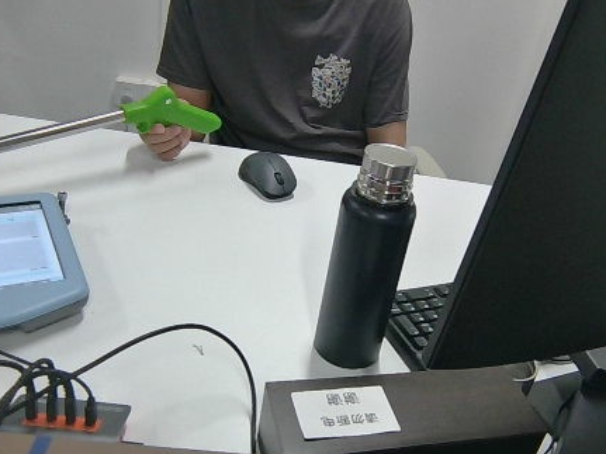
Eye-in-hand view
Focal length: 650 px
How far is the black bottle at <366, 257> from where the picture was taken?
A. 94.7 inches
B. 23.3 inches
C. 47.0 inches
B.
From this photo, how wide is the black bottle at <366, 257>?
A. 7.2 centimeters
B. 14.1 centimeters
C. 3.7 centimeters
A.
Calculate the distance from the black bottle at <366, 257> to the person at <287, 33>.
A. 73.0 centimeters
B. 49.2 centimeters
A.
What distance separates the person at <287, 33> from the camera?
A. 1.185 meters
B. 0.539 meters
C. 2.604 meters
A.
